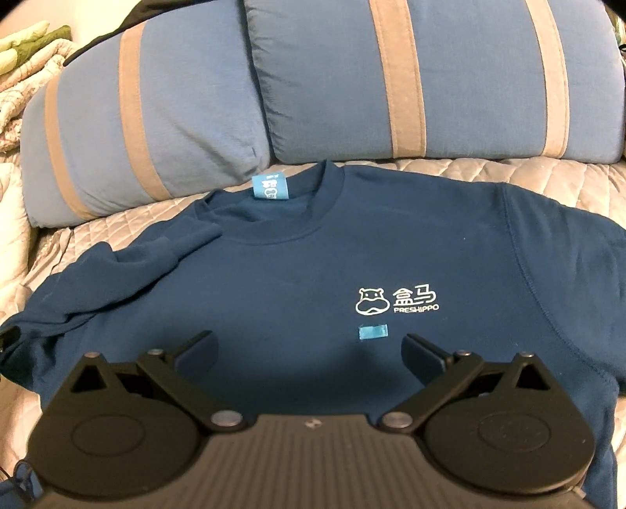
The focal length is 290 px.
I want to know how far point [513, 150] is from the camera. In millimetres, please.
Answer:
approximately 280 millimetres
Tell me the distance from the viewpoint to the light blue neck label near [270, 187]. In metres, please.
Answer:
approximately 0.310 metres
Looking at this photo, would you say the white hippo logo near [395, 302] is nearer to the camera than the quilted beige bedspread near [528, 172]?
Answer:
yes
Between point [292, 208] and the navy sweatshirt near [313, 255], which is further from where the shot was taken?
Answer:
point [292, 208]
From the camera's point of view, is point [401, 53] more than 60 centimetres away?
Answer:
no
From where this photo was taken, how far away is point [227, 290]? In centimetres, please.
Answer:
approximately 23.9 centimetres
